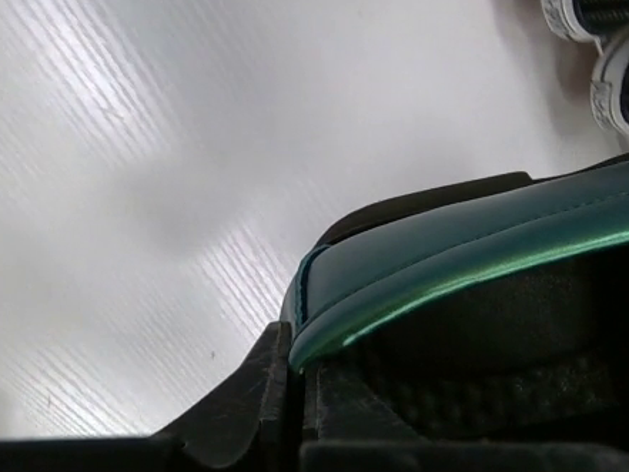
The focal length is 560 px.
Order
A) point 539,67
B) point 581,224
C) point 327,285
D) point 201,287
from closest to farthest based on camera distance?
point 581,224, point 327,285, point 201,287, point 539,67

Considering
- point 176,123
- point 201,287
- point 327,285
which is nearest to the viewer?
point 327,285

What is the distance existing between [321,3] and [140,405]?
233 mm

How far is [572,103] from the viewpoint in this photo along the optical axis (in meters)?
0.394

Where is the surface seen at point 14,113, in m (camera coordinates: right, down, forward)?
(-0.129, -0.053, 0.246)

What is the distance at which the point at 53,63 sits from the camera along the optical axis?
249mm

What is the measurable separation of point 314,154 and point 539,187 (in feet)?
0.674

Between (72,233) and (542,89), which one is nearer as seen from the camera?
(72,233)

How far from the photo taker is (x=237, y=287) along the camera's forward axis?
0.308 metres

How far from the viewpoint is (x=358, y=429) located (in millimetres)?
76

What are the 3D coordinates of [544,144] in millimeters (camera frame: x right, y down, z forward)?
(160, -63, 390)

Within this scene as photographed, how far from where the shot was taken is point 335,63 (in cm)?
30.9

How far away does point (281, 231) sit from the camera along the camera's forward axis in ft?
1.029

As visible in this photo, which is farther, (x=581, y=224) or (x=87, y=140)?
(x=87, y=140)

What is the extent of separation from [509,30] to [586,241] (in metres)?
0.298

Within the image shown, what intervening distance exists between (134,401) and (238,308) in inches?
2.90

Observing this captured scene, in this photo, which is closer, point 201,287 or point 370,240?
point 370,240

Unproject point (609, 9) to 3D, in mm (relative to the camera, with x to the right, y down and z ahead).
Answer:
(160, -122, 304)

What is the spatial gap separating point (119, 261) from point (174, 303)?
36mm

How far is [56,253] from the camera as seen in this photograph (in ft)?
0.865

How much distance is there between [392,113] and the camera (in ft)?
1.086

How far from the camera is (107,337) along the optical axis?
0.924 feet

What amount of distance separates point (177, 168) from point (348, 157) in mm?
98
